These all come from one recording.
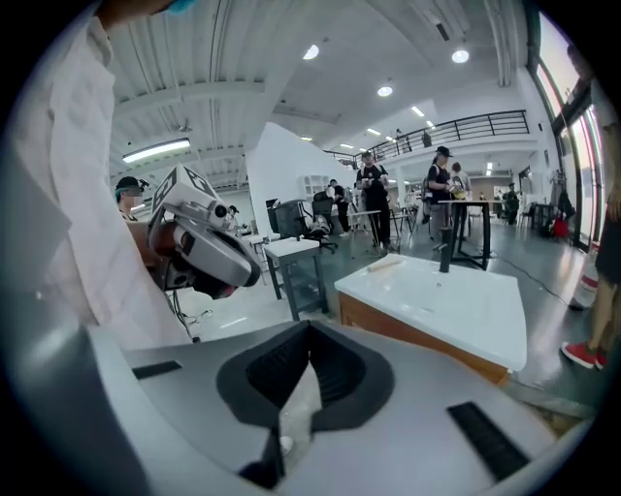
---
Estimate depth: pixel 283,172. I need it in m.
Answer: 3.4 meters.
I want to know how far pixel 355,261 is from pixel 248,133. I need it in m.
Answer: 2.8 meters.
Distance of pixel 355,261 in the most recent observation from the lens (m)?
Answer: 2.1 meters.
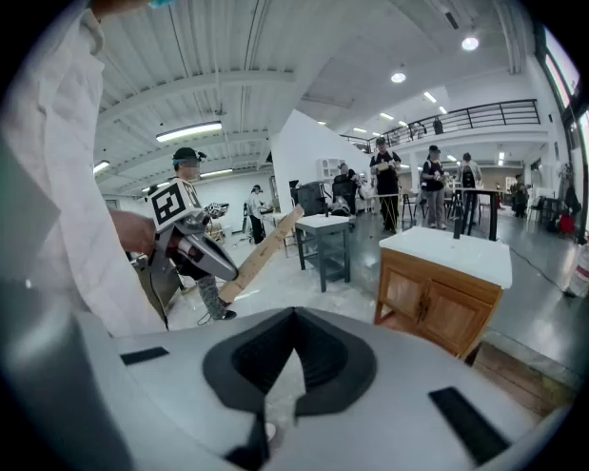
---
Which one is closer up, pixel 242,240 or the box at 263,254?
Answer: The box at 263,254.
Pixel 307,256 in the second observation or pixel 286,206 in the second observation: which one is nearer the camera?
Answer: Pixel 307,256 in the second observation.
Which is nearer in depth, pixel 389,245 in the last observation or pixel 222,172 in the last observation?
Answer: Pixel 389,245 in the last observation.
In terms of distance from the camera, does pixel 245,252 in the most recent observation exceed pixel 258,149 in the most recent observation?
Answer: No.
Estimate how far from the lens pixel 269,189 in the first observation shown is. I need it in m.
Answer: 3.1 meters.
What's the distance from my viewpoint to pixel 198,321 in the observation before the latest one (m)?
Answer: 1.5 meters.
